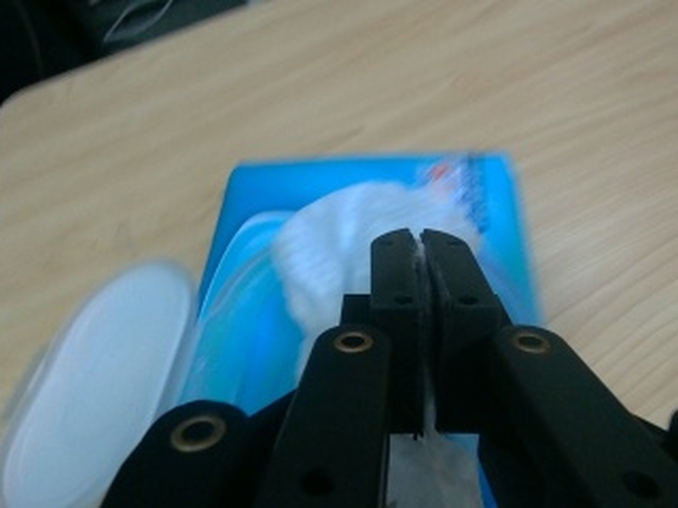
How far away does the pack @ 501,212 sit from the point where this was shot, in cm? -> 15.7 cm
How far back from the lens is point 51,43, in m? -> 1.177 m
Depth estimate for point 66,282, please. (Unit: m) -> 0.266 m
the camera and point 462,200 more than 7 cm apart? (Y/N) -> Y
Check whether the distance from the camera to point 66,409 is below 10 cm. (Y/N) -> N
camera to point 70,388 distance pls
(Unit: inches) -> 9.0 in
